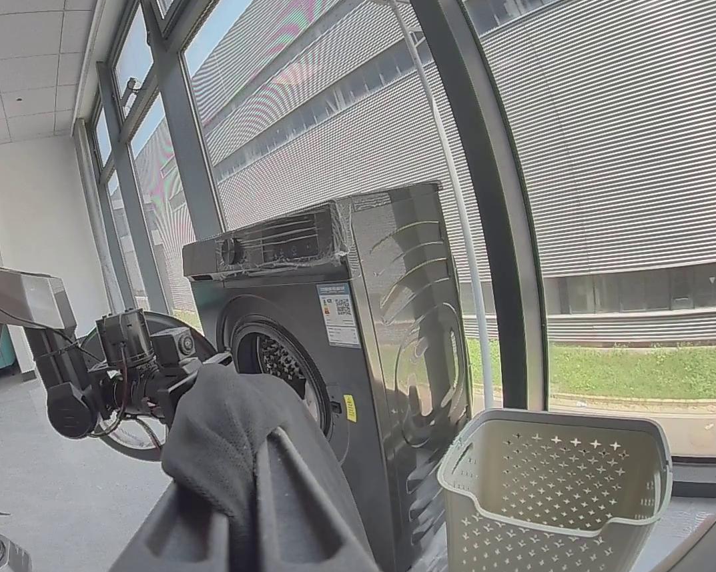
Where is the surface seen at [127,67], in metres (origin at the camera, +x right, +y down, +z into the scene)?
(-1.842, -1.881, 2.129)

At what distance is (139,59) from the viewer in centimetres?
192.9

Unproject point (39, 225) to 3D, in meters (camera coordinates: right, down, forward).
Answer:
(-3.945, -0.701, 3.105)

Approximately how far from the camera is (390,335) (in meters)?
0.63

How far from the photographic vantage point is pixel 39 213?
10.156 feet

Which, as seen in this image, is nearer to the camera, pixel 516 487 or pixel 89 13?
pixel 516 487

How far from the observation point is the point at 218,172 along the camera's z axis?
170.5cm

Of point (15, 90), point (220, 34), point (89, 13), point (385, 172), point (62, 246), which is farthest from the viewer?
point (62, 246)

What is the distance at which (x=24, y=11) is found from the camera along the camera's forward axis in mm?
1239

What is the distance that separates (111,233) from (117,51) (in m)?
2.30

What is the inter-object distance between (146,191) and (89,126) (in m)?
2.15

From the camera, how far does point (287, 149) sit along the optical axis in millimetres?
1316

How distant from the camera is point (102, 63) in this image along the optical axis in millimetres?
2331

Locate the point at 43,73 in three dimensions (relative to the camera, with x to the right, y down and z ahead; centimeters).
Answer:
(-289.2, -206.3, 200.8)

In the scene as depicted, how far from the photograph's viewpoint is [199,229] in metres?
1.72

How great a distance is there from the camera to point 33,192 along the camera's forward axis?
9.922 ft

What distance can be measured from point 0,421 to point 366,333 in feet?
9.06

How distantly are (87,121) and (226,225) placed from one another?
3.54 meters

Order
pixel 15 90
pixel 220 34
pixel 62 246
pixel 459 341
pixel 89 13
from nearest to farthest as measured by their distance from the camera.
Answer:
pixel 459 341 → pixel 220 34 → pixel 89 13 → pixel 15 90 → pixel 62 246

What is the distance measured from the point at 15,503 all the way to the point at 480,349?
1808mm

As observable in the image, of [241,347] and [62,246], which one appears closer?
[241,347]

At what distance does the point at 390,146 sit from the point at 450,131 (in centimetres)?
19.3
